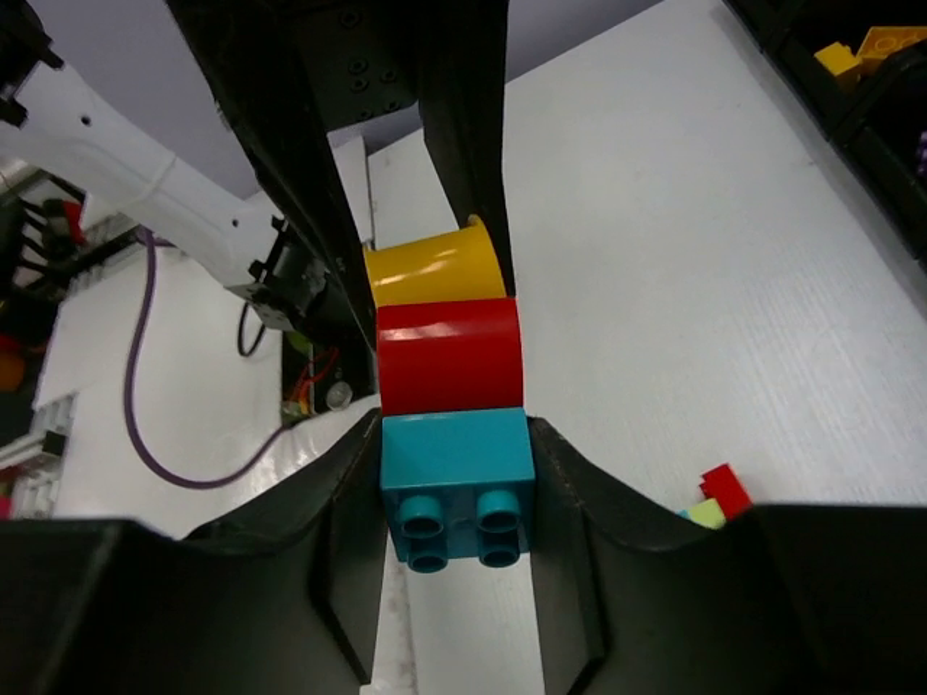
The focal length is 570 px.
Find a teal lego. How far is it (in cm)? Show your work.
Pixel: (458, 469)
Edges: (383, 496), (533, 485)
Span in pixels = sqrt((533 - 383)^2 + (496 - 485)^2) = 150 px
Real span ≈ 3.0 cm
Distance = focal length * real span / span in pixels = 570 * 3.0 / 150 = 11.4 cm
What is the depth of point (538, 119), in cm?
62.8
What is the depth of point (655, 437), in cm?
42.4
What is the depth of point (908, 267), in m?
0.397
